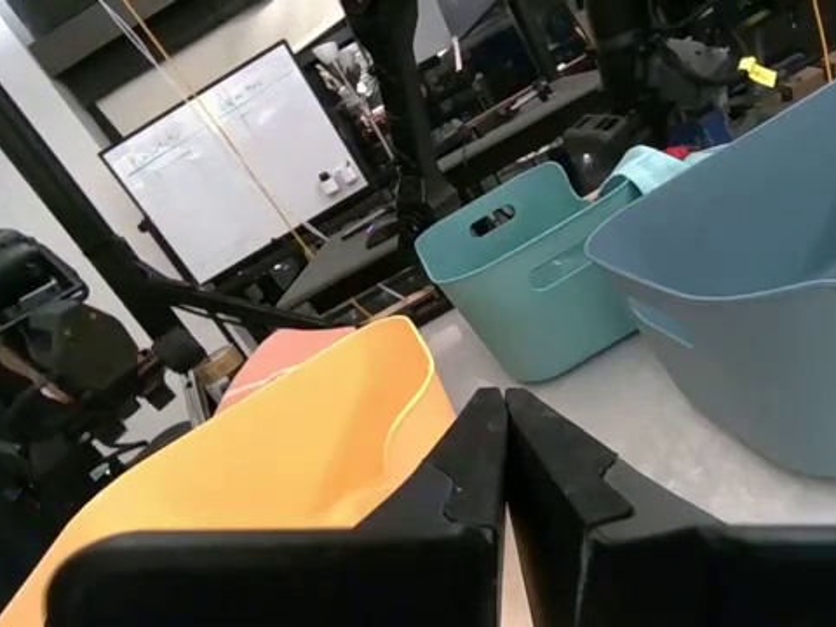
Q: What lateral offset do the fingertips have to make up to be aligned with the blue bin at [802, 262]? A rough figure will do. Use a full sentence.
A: The off-center distance of the blue bin at [802, 262] from the gripper centerline is 23 cm right.
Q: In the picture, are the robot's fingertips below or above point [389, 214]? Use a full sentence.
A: The robot's fingertips appear below point [389, 214] in the picture.
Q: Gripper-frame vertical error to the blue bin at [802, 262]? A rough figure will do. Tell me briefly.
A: Move 5 cm down.
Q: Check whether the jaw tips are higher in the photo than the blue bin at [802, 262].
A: No.
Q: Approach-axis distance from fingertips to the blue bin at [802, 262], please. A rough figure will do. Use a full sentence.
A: Measured along the approach axis, the fingertips are short of the blue bin at [802, 262] by 28 cm.
